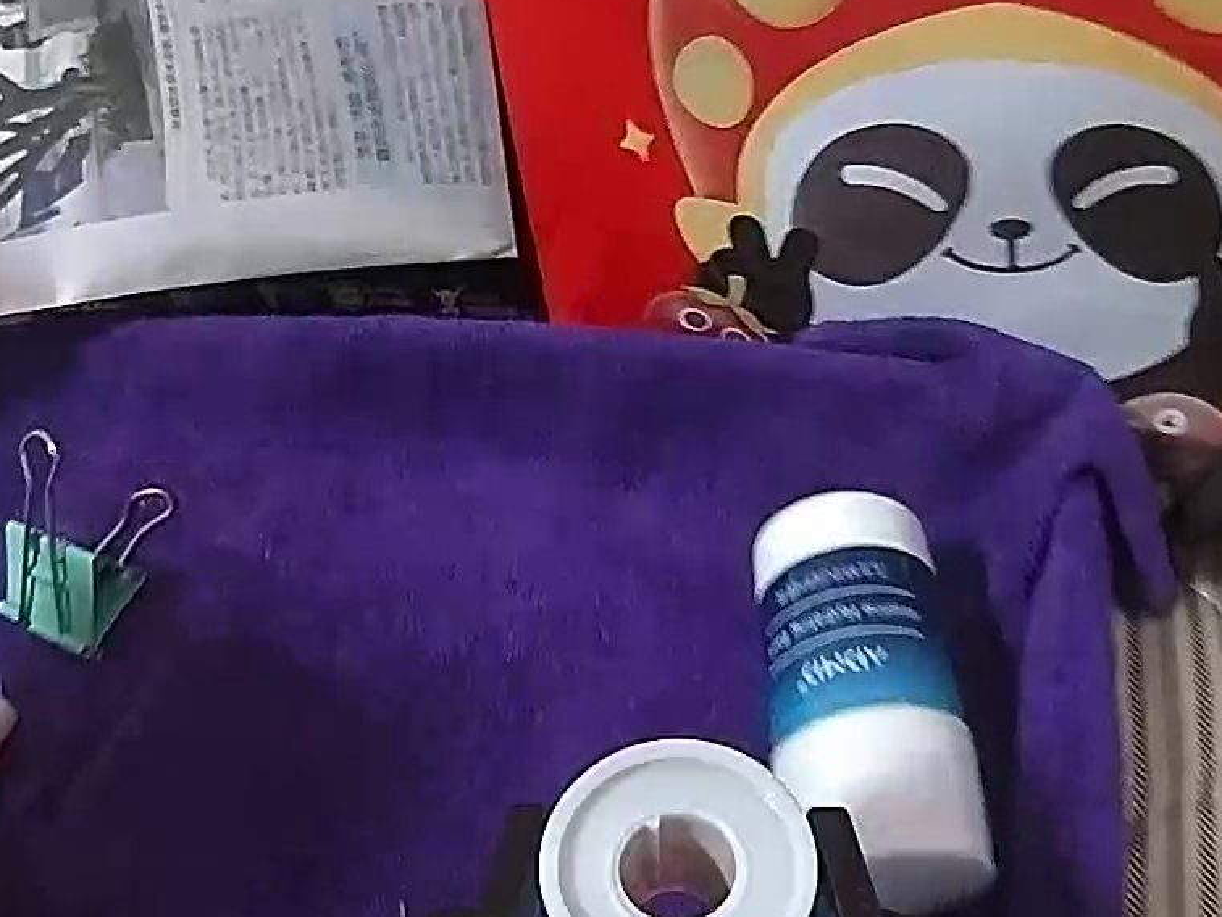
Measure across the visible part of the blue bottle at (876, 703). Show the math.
Actual size ≈ 3.4 cm
Opposite edges: (766, 730), (958, 684)
Apparent size = sqrt((958 - 766)^2 + (730 - 684)^2) = 197 px
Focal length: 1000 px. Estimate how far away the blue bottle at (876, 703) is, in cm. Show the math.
Depth = focal length * actual size / apparent size = 1000 * 3.4 / 197 = 17.3 cm
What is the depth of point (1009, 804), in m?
0.170
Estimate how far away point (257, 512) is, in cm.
24.1
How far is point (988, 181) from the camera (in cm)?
18.4
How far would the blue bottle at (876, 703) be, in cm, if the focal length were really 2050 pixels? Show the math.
Depth = focal length * actual size / apparent size = 2050 * 3.4 / 197 = 35.4 cm
